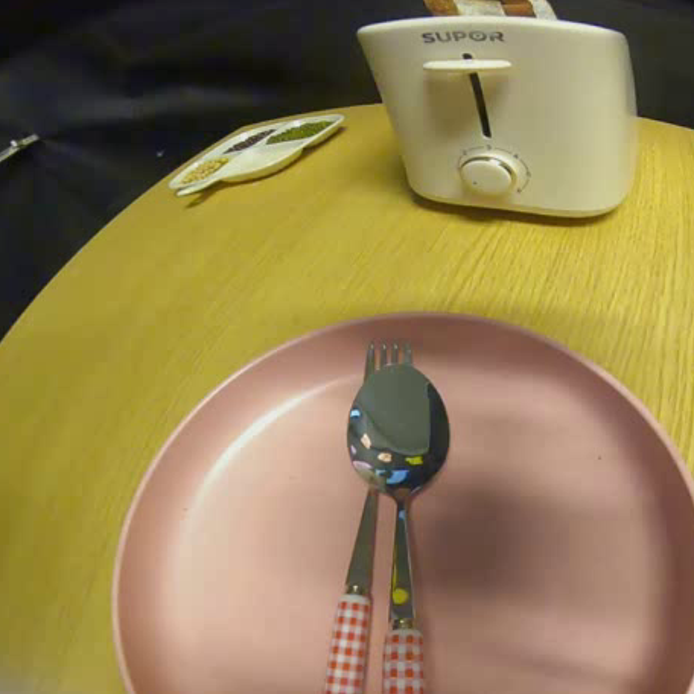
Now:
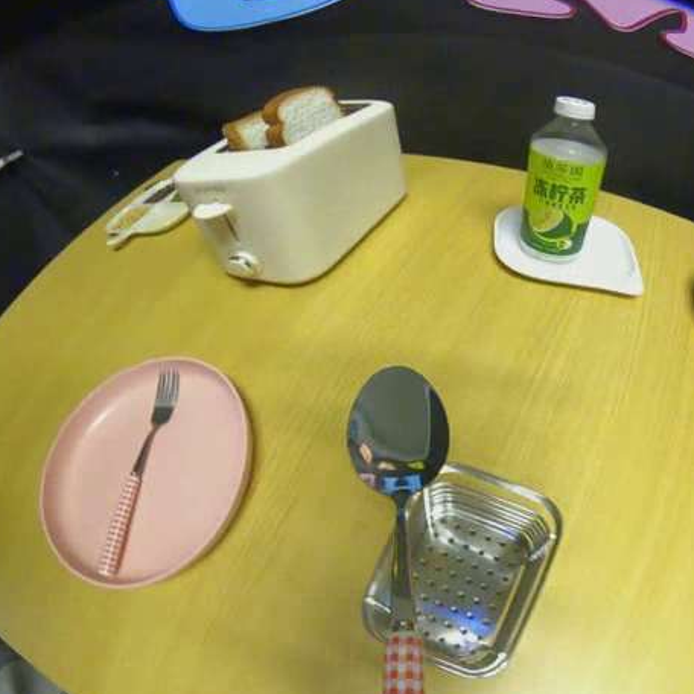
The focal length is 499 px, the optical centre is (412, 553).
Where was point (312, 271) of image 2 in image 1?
[607, 198]
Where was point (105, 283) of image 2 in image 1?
[185, 241]
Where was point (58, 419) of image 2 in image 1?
[128, 455]
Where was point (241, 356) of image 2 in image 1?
[535, 324]
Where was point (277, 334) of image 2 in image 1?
[587, 290]
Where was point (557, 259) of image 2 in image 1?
out of view
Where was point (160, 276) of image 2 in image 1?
[287, 218]
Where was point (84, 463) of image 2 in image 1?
[209, 551]
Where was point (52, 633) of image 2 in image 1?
out of view
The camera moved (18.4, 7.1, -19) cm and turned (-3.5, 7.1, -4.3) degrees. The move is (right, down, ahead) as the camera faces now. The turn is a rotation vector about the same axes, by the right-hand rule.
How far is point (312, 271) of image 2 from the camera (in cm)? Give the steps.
In image 1: (607, 198)
Lens distortion: too large to triangulate
Estimated depth ≈ 37.1 cm
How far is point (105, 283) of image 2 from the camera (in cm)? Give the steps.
In image 1: (185, 241)
Lens distortion: too large to triangulate
Estimated depth ≈ 42.6 cm
